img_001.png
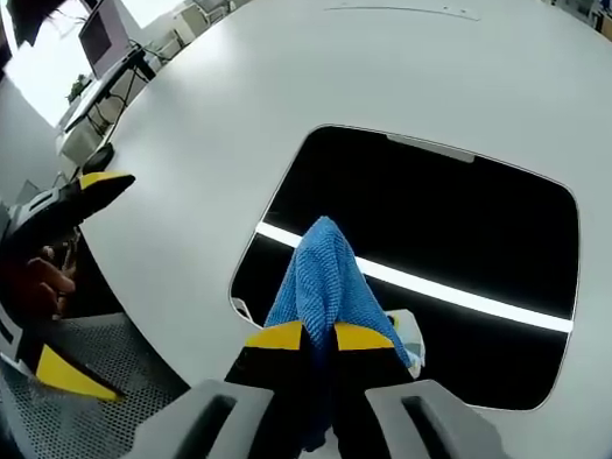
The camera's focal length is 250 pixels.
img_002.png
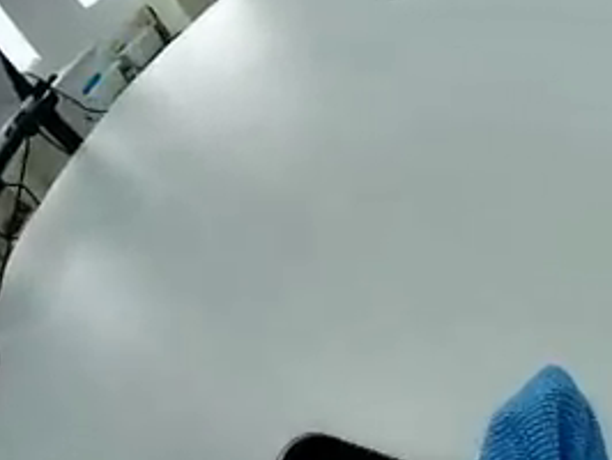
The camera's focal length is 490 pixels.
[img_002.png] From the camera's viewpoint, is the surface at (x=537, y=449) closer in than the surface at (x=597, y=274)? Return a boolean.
true
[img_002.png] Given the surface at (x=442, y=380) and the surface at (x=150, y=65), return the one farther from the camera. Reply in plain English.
Looking at the surface at (x=442, y=380) and the surface at (x=150, y=65), the one further back is the surface at (x=150, y=65).
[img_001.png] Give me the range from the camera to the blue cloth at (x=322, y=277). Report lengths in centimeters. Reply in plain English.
The camera is separated from the blue cloth at (x=322, y=277) by 10.9 centimeters.
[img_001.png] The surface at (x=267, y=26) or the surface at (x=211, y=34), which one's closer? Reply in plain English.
Between the surface at (x=211, y=34) and the surface at (x=267, y=26), the one closer to the camera is the surface at (x=267, y=26).
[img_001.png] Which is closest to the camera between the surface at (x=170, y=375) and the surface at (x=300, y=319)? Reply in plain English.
Of the surface at (x=300, y=319) and the surface at (x=170, y=375), the one nearer the lens is the surface at (x=300, y=319).
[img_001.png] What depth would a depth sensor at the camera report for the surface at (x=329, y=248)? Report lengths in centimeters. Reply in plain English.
The surface at (x=329, y=248) has a depth from the camera of 11.4 centimeters.
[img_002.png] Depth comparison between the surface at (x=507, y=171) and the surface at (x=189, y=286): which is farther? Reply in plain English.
When the surface at (x=507, y=171) and the surface at (x=189, y=286) are compared by camera distance, the farther is the surface at (x=189, y=286).
